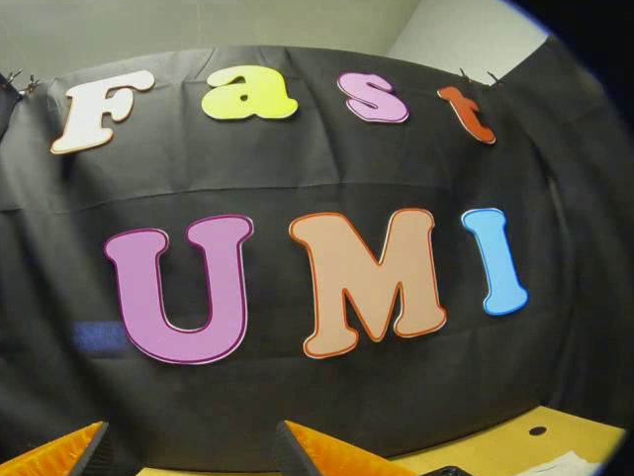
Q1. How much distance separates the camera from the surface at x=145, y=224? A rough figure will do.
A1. 57 cm

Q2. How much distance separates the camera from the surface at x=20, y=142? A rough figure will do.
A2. 54 cm

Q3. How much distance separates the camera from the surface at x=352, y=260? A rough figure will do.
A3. 65 cm

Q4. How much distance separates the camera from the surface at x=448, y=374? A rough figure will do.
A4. 64 cm

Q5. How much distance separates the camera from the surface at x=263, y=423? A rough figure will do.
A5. 53 cm

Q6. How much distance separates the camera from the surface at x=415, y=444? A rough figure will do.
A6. 58 cm

